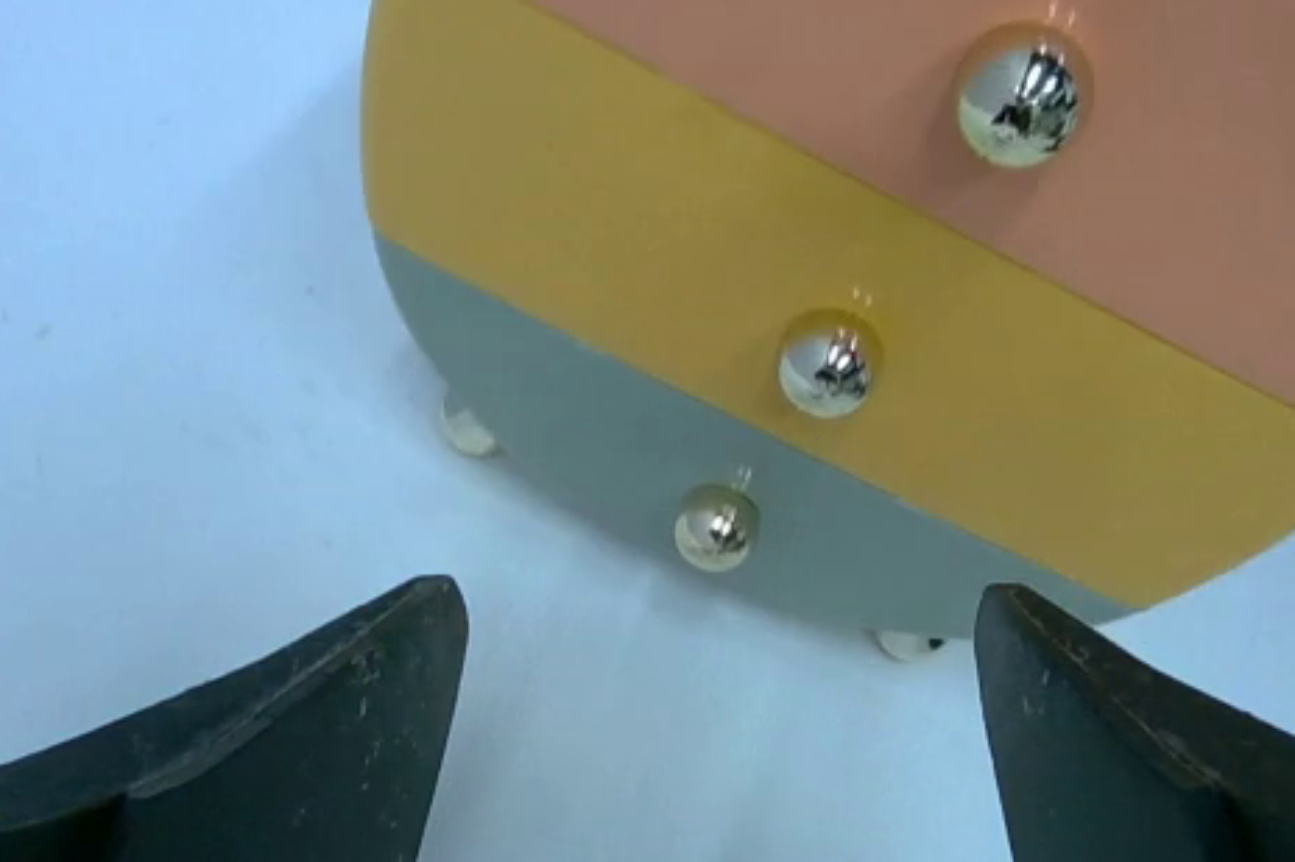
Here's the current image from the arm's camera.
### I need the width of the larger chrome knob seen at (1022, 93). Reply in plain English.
It measures about 2.0cm.

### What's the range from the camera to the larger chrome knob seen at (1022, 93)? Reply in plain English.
Maybe 17.5cm.

